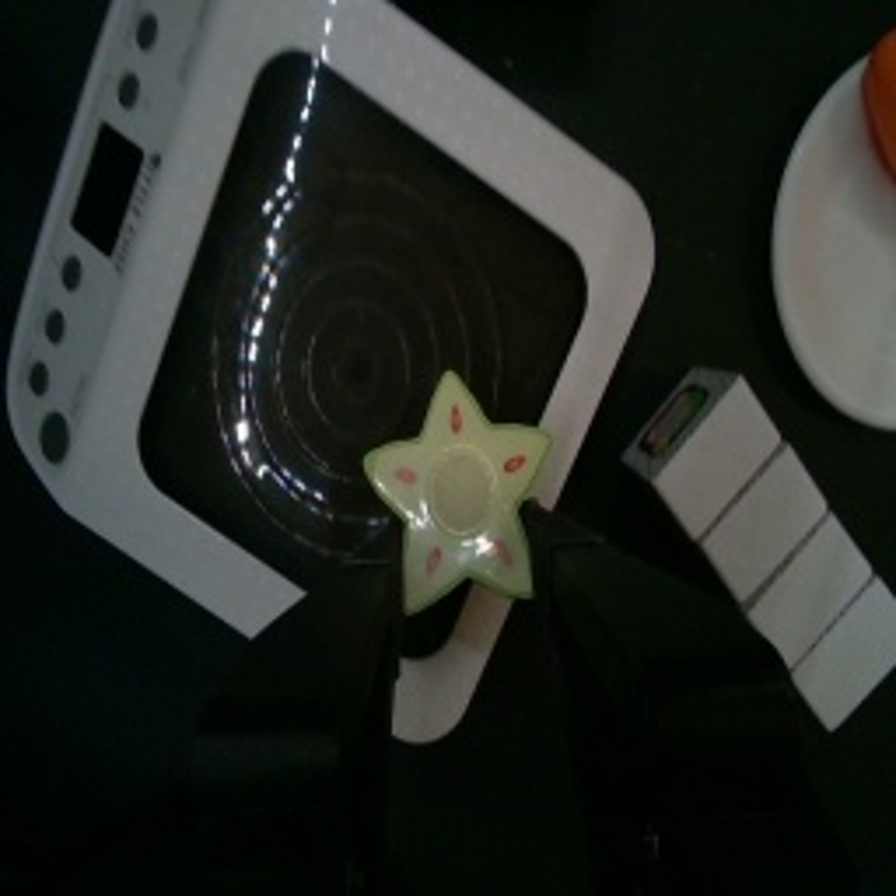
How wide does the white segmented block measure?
I'd say 21 mm.
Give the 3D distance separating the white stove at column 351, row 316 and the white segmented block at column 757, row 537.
That's roughly 149 mm.
